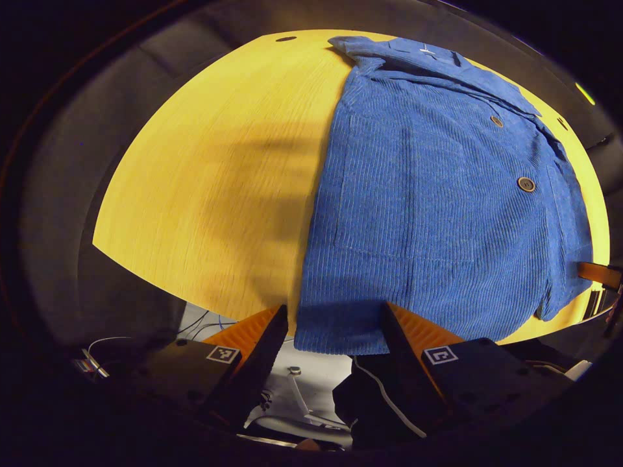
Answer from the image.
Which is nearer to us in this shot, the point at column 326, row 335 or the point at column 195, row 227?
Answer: the point at column 326, row 335
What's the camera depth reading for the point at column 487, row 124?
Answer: about 145 mm
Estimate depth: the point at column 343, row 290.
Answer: about 141 mm
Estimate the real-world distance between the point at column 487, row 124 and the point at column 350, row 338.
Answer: about 300 mm
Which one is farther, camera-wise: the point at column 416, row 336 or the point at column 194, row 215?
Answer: the point at column 194, row 215
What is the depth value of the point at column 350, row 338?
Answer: about 136 mm
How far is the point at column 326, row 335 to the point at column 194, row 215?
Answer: about 167 mm
